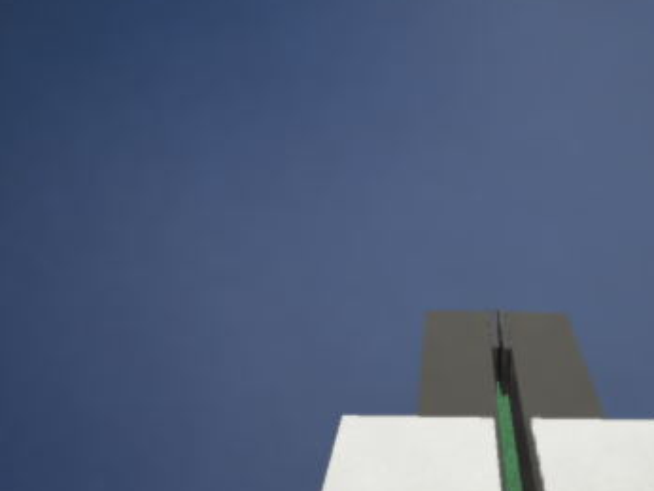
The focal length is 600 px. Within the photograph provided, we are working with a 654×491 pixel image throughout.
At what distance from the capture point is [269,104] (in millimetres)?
568

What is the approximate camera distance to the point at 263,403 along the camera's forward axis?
18.56 inches

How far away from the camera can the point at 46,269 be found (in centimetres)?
57.2

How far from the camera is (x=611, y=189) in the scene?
0.443 m

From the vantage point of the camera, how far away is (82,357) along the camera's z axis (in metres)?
0.531

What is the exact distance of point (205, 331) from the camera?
50.7cm

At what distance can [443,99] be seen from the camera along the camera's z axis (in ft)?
1.696

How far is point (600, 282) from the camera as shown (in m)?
0.422
